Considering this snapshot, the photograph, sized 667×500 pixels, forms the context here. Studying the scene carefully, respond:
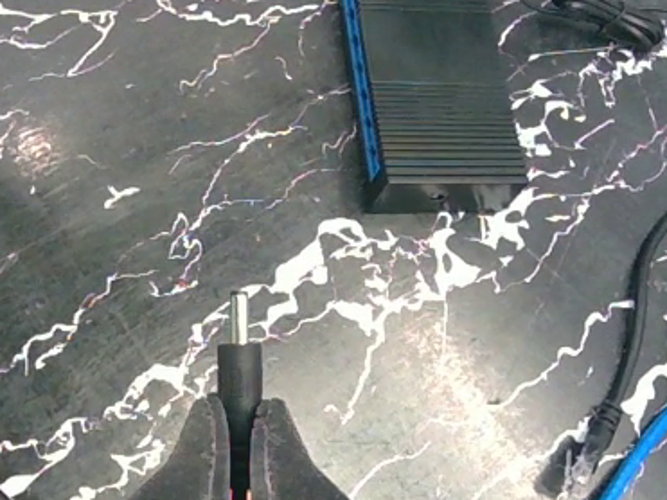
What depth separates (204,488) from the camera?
0.095 metres

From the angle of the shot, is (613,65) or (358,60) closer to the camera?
(358,60)

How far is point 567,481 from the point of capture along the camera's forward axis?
32.8cm

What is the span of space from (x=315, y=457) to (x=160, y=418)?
6.4 centimetres

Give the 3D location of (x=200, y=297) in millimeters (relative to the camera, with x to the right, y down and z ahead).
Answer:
(-56, 20, 322)

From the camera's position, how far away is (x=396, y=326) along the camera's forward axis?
340 millimetres

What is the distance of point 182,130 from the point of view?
0.350 metres

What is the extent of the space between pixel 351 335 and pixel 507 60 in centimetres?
17.2

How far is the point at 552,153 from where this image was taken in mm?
396

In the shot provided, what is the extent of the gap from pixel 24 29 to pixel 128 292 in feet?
0.440

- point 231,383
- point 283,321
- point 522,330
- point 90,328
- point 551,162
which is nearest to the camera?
point 231,383

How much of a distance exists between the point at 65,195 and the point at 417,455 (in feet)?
0.602

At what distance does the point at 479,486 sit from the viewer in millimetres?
322

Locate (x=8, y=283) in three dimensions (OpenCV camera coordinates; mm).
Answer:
(-131, 13, 303)

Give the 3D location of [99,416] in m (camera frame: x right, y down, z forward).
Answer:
(-0.091, 0.065, 0.293)

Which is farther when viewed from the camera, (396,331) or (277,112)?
(277,112)

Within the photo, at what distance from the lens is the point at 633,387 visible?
0.358m

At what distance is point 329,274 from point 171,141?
0.092 m

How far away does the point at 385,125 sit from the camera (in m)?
0.345

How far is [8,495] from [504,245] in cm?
23.9

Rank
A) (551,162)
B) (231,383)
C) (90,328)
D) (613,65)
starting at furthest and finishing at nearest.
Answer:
(613,65)
(551,162)
(90,328)
(231,383)

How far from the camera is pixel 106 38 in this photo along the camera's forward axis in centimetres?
35.7

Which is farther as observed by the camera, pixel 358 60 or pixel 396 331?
pixel 358 60
